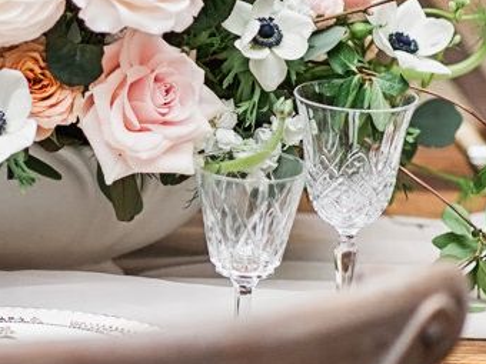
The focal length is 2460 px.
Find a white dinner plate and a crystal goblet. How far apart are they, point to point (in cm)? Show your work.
White dinner plate: at (6, 330), depth ≈ 170.2 cm
Crystal goblet: at (350, 162), depth ≈ 174.9 cm
Difference in the image plane ≈ 26.8 cm
Depth difference = 174.9 - 170.2 = 4.7 cm
Total distance = √(difference in the image plane² + depth difference²) = √(26.8² + 4.7²) = 27.2 cm
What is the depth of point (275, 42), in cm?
182.7
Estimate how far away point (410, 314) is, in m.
1.316
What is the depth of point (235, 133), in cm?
180.5
